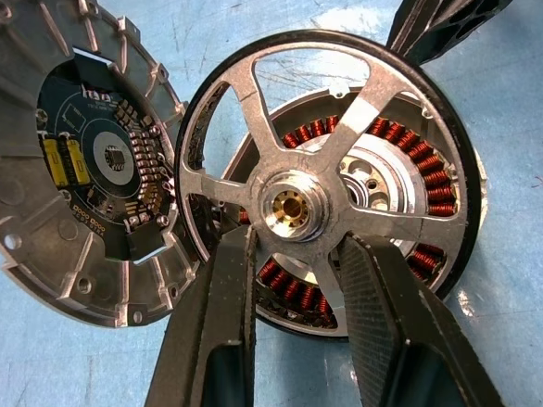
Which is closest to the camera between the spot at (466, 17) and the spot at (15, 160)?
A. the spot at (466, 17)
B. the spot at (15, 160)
B

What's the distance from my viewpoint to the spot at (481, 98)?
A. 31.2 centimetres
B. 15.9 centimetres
B

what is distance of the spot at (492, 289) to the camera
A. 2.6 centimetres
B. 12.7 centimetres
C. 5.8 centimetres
B

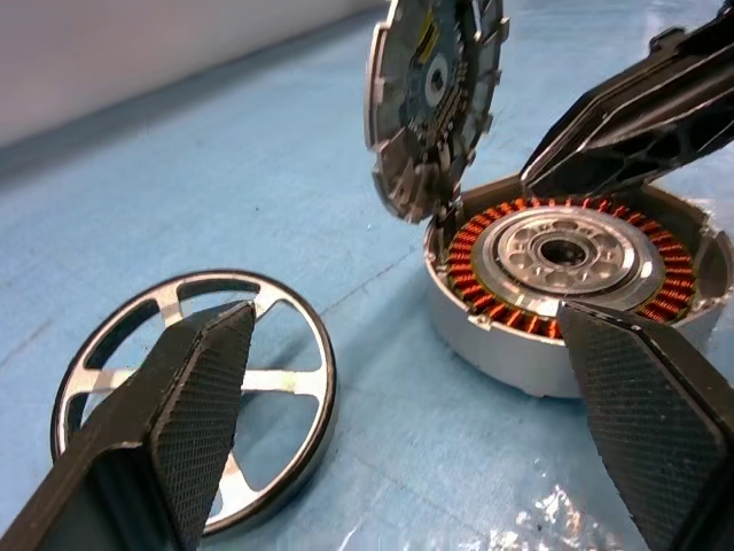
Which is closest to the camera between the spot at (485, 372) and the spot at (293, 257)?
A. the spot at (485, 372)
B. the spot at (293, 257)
A

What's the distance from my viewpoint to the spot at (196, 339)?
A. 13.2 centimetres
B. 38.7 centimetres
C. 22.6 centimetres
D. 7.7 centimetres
D

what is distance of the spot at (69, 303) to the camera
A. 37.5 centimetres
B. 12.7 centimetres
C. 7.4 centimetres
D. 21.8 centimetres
D

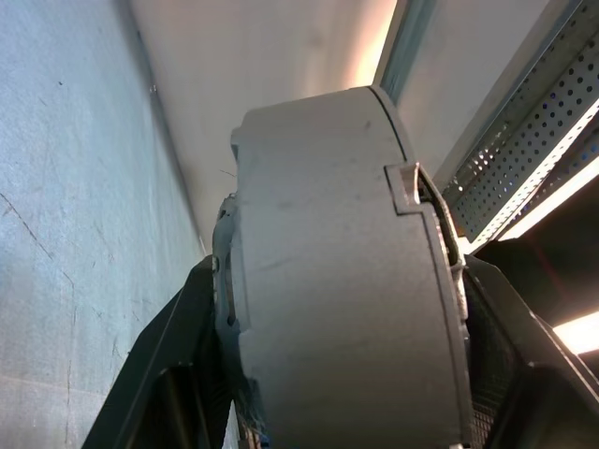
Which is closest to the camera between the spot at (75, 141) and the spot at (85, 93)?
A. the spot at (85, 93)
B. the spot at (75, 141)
B

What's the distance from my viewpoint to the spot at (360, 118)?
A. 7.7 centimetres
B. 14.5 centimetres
A

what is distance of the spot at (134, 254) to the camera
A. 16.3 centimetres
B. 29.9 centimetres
B

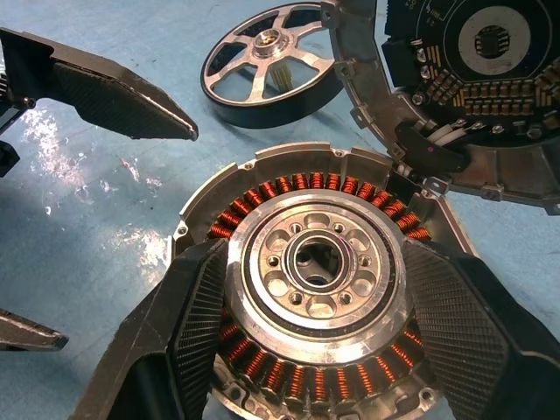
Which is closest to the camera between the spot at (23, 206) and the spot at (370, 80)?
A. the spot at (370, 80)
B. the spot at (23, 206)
A

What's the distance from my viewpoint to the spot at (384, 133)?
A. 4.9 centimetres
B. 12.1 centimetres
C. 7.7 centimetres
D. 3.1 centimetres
B

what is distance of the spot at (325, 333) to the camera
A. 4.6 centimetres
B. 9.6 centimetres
B

